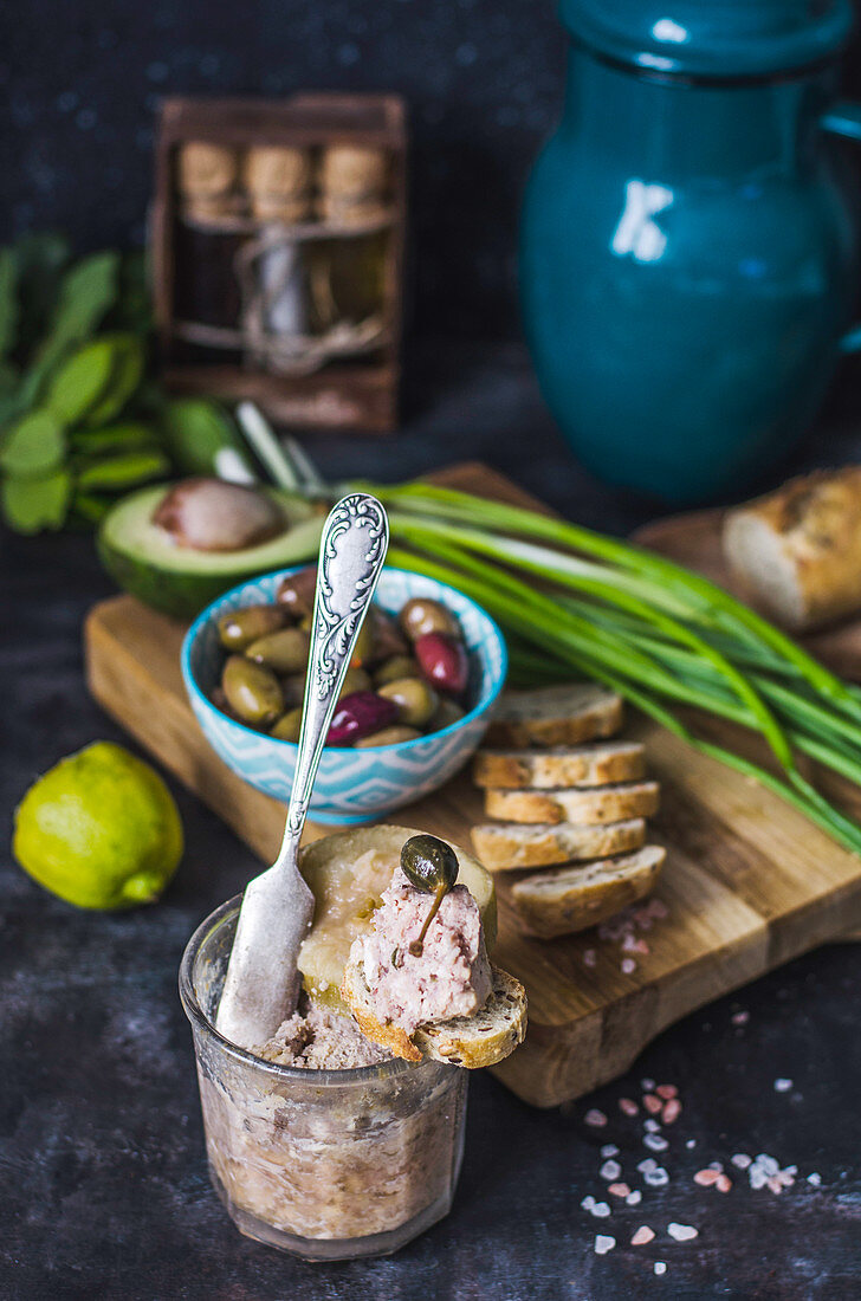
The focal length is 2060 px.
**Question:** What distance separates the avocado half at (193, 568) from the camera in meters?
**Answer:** 0.813 m

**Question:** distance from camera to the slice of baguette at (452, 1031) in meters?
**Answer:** 0.566 m

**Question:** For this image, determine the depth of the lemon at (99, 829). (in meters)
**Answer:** 0.702 m

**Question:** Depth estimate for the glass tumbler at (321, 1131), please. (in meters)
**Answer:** 0.589 m

